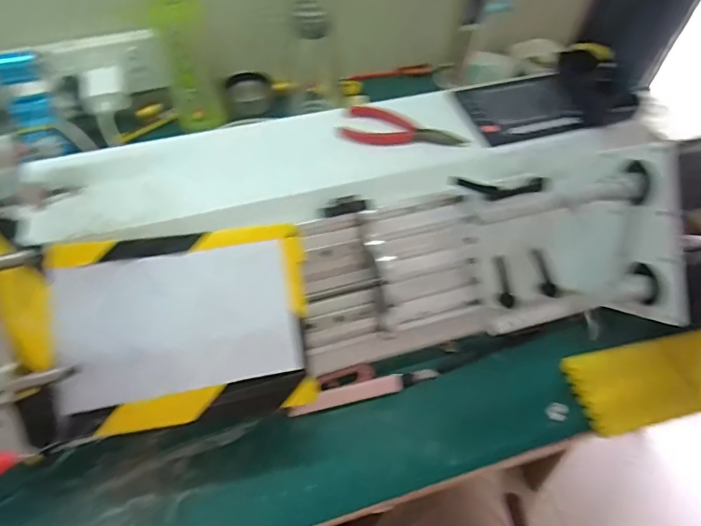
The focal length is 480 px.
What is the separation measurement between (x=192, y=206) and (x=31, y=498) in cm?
27.6

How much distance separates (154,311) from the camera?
375 millimetres

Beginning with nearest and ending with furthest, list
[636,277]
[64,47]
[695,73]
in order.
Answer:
[636,277], [64,47], [695,73]

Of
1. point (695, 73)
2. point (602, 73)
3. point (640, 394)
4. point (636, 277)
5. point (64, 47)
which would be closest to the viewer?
point (636, 277)

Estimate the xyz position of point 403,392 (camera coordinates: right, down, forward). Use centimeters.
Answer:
(4.9, 12.1, 45.5)

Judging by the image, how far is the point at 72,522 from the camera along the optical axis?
1.279 ft

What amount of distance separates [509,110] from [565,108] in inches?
2.20

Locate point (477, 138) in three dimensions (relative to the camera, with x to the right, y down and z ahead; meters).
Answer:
(0.127, -0.124, 0.483)

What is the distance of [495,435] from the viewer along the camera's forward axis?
0.439m

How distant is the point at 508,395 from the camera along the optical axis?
46.1 centimetres

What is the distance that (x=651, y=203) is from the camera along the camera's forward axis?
369 mm

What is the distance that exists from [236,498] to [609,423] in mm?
338

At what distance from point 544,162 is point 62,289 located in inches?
17.00

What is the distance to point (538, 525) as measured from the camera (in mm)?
1105

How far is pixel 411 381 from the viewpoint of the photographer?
0.460 m

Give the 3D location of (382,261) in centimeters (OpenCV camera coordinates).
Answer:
(2.6, -0.1, 39.5)

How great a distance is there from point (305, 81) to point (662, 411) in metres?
0.601

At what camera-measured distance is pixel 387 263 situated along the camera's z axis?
0.396 meters

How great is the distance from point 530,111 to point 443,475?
38.0 cm

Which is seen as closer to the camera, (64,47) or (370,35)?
(64,47)

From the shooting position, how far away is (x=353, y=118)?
19.54 inches

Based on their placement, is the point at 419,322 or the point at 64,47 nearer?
the point at 419,322

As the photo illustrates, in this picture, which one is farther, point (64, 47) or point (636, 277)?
point (64, 47)
